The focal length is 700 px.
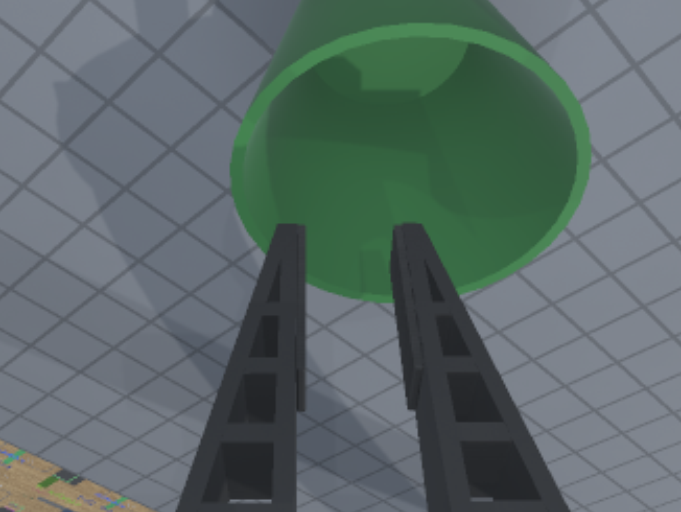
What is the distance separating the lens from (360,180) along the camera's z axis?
0.21 meters

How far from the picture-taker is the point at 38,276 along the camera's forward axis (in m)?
0.30

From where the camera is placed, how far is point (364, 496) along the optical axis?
43.3cm

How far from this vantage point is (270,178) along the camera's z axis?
18.3 centimetres

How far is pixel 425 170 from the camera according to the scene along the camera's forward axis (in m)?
0.21

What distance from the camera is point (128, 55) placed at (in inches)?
8.79

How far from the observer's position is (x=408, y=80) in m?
0.23

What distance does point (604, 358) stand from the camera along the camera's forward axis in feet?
1.12

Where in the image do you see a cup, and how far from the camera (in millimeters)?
[408, 128], 226 millimeters
